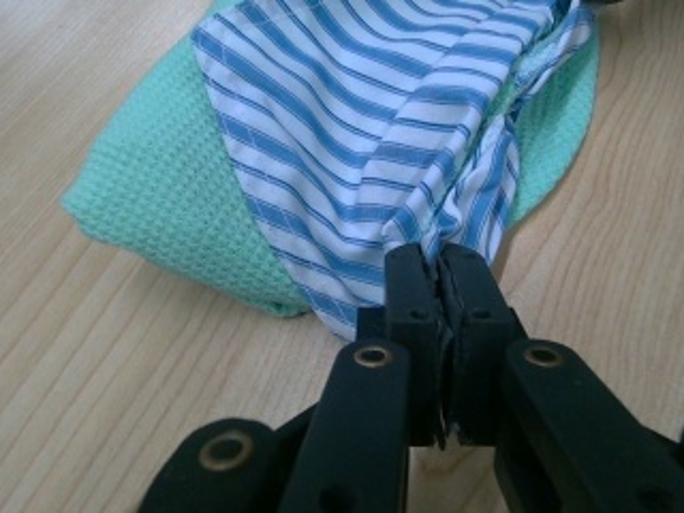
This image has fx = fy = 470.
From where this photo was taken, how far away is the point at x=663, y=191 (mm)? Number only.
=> 118
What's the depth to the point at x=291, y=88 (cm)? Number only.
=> 11.6
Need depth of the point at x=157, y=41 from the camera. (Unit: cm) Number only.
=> 18.5
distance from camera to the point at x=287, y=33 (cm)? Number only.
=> 12.5
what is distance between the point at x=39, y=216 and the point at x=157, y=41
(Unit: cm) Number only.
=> 7.9
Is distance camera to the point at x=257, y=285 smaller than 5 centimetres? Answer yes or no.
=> no
